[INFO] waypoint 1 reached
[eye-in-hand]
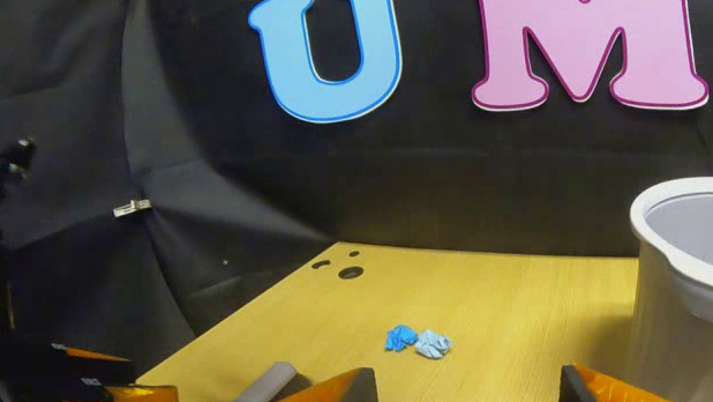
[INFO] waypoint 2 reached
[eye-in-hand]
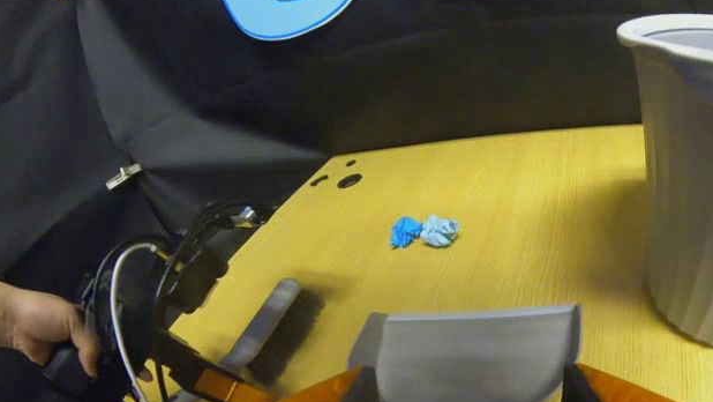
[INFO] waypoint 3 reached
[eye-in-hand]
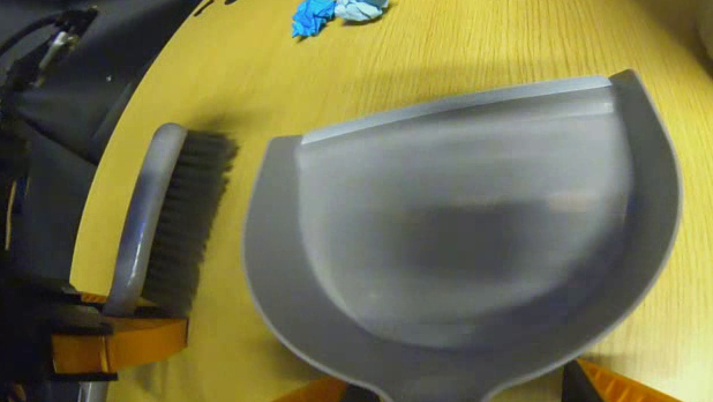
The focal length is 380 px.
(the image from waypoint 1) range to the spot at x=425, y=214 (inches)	27.9
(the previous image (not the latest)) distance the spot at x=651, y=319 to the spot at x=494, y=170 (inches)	15.0
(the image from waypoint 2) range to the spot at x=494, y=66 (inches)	21.5
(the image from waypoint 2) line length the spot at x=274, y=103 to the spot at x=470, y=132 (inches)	16.6
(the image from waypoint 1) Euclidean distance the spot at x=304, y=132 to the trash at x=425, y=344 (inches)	20.2
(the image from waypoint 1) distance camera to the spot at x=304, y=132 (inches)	29.3
